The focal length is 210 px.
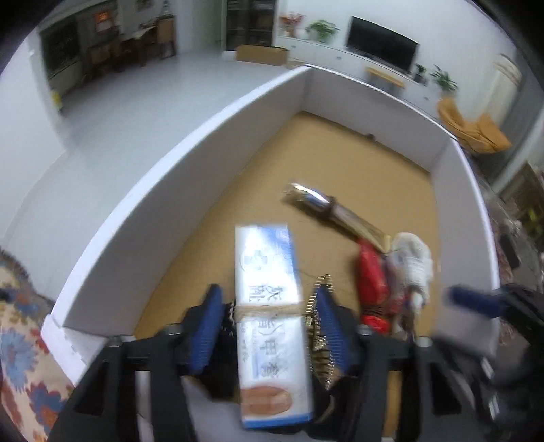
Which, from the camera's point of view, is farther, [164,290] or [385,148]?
[385,148]

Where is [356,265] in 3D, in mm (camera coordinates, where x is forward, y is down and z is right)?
(184, 28, 85)

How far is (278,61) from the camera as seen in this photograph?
1.856 metres

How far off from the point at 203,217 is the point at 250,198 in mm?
52

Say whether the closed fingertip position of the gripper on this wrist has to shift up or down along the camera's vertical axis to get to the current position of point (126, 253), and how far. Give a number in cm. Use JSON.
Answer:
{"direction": "up", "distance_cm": 2.3}

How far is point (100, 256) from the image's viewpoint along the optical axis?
0.089 meters

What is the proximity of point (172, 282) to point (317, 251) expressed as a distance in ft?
0.434

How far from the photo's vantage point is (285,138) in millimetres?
274

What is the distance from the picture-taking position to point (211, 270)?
0.172m

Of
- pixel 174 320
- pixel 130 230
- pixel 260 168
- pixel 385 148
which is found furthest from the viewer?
pixel 385 148

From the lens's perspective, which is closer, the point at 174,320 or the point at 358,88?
the point at 174,320

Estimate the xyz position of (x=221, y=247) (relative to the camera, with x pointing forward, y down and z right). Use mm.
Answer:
(184, 11, -41)

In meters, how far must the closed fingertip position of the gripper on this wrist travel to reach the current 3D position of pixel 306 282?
0.054

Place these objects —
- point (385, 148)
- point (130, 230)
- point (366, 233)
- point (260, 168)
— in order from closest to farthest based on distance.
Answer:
1. point (130, 230)
2. point (366, 233)
3. point (260, 168)
4. point (385, 148)

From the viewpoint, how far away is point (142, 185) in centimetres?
11.2

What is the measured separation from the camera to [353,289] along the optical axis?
172 millimetres

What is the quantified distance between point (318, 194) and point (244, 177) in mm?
85

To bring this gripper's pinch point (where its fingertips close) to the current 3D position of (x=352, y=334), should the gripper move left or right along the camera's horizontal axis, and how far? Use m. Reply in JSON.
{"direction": "right", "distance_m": 0.035}

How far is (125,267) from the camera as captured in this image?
0.115m

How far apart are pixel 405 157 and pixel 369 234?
0.736 ft

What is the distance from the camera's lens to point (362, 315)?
0.156m

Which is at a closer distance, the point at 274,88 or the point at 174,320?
the point at 174,320

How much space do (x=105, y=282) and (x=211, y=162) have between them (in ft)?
0.416

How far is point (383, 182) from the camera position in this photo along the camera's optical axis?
0.813 ft

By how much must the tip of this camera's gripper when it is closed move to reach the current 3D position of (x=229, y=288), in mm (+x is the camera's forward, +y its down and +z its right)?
(35, 9, -30)

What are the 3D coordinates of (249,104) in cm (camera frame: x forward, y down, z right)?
(17.5, -12.8, -1.7)

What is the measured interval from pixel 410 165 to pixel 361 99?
139 millimetres
